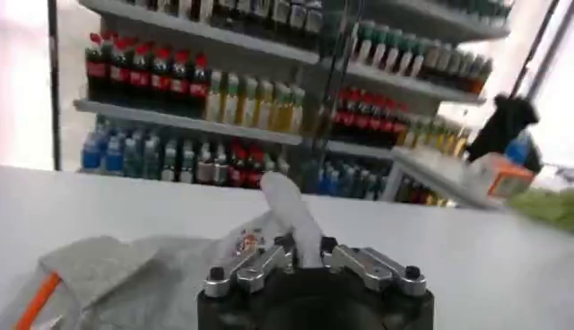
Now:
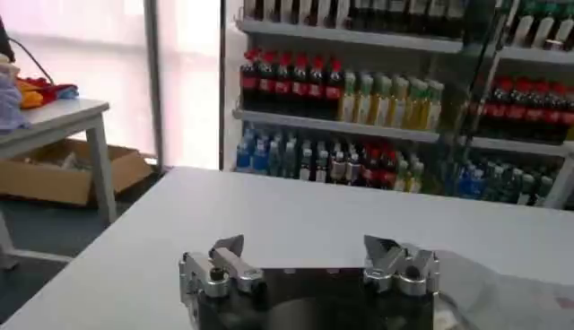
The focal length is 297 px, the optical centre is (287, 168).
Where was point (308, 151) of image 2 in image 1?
[172, 151]
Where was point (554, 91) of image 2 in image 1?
[388, 105]
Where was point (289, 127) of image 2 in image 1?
[149, 124]
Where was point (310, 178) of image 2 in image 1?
[174, 179]
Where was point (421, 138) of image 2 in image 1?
[286, 140]
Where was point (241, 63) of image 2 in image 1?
[86, 45]
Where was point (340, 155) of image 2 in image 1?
[206, 156]
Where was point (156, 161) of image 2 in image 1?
out of view
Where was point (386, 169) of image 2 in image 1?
[254, 170]
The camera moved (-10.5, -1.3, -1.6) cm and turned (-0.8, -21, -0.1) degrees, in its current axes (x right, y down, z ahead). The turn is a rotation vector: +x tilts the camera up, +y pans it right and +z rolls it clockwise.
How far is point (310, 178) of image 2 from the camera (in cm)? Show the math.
Same point in image 1: (174, 179)
Lens distortion: small
Corrected for the turn = (174, 179) rotated by (0.8, 21, 0.1) degrees = (288, 174)
Disparity in x = 288 - 310 = -22 px
Pixels from centre = 288 - 287 = 1 px
Depth = (focal length × move right - pixels from centre × move ahead) / disparity = (297 × (-10.5) - 1 × (-1.6)) / (-22) = (-3118.5 - (-1.6)) / (-22) = -3116.9 / (-22) = 141.7 cm
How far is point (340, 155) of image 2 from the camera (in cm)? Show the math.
Same point in image 1: (206, 156)
Lens distortion: small
Corrected for the turn = (206, 156) rotated by (0.8, 21, 0.1) degrees = (317, 152)
Disparity in x = 317 - 340 = -23 px
Pixels from centre = 317 - 287 = 30 px
Depth = (focal length × move right - pixels from centre × move ahead) / disparity = (297 × (-10.5) - 30 × (-1.6)) / (-23) = (-3118.5 - (-48)) / (-23) = -3070.5 / (-23) = 133.5 cm
